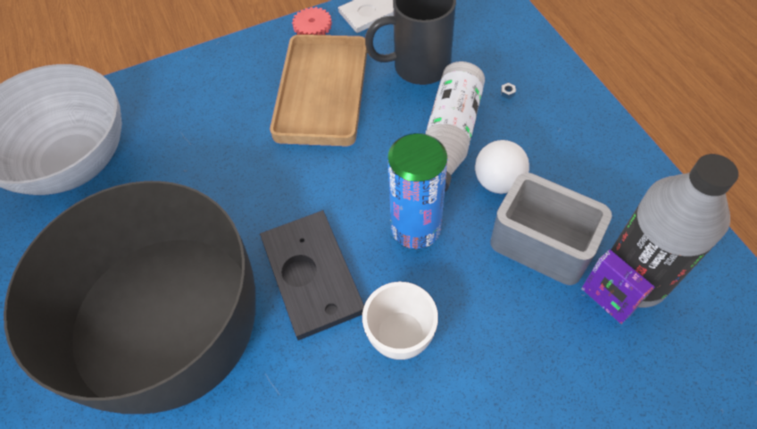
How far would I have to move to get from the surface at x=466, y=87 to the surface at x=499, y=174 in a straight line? 122 millimeters
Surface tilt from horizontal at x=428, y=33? 90 degrees
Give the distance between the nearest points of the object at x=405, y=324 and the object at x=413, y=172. 60 millimeters
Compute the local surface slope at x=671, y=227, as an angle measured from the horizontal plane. 61 degrees
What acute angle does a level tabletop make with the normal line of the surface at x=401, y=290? 6 degrees
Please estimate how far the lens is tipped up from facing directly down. 31 degrees
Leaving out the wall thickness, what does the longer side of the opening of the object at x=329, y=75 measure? 160 millimeters
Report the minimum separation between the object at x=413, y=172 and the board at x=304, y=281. 58 millimeters
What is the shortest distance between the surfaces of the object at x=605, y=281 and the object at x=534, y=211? 7 millimeters
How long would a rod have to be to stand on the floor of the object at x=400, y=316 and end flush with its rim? 45 millimeters
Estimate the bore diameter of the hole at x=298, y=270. 36 millimeters
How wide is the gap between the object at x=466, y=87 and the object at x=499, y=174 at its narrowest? 13 millimeters
